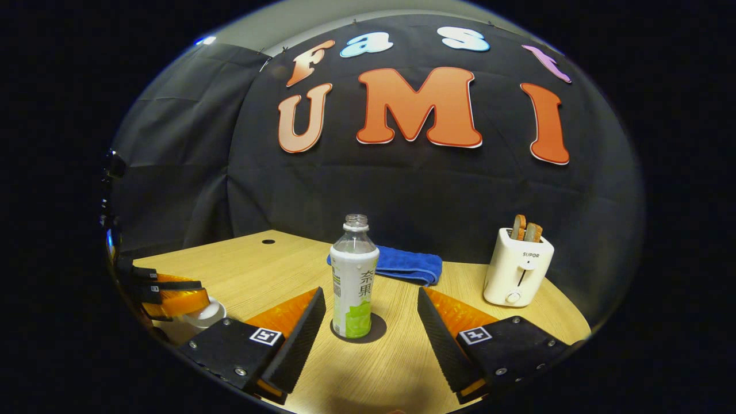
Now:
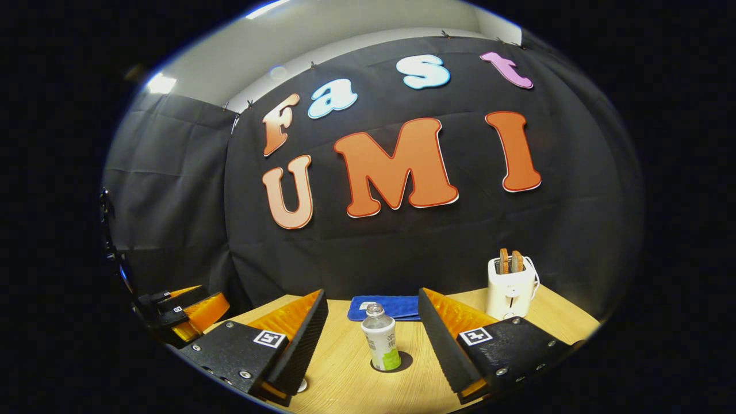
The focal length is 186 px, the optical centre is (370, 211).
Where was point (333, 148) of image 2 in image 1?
[357, 79]
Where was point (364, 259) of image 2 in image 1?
[362, 194]
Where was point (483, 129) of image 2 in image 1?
[517, 92]
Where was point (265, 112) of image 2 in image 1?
[298, 54]
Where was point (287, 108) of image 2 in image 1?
[321, 50]
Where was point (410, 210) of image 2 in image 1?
[426, 145]
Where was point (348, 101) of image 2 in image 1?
[383, 47]
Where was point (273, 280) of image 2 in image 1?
[262, 209]
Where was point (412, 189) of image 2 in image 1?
[432, 124]
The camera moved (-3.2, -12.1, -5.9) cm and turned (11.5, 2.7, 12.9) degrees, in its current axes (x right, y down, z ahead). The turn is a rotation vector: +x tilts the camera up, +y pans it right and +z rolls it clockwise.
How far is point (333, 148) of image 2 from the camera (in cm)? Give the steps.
Same point in image 1: (357, 79)
Lens distortion: too large to triangulate
Depth ≈ 61.6 cm
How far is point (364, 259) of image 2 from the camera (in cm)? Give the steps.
Same point in image 1: (362, 194)
Lens distortion: too large to triangulate
Depth ≈ 60.4 cm
